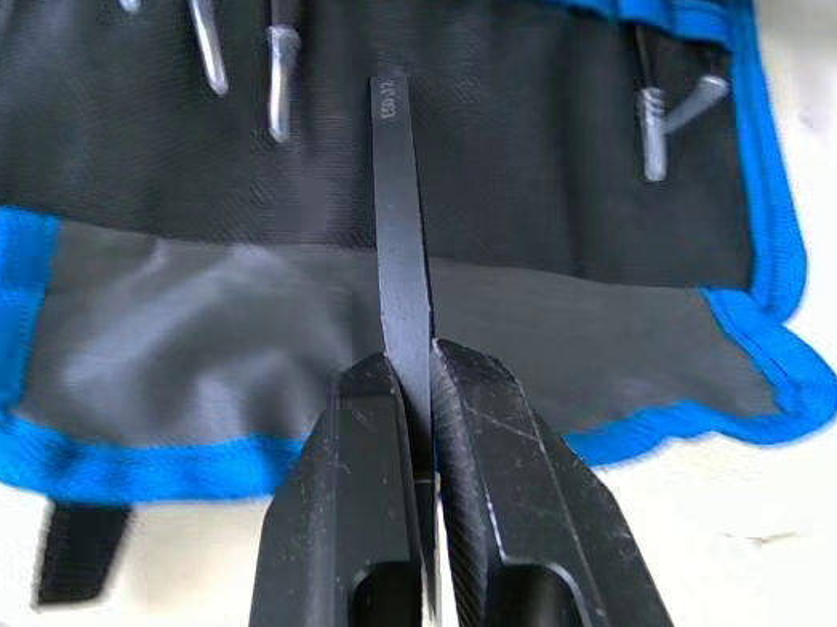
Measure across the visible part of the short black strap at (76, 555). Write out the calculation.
Actual size ≈ 1.2 cm
Edge pixels: (43, 550), (113, 561)
Size in the image = sqrt((113 - 43)^2 + (561 - 550)^2) = 71 px
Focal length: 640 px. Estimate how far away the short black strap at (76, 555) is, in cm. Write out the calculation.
Distance from the camera = focal length * actual size / size in the image = 640 * 1.2 / 71 = 10.8 cm
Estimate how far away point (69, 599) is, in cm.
11.0
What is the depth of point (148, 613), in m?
0.11
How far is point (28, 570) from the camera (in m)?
0.11
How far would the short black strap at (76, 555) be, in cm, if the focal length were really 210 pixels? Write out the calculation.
Distance from the camera = focal length * actual size / size in the image = 210 * 1.2 / 71 = 3.5 cm
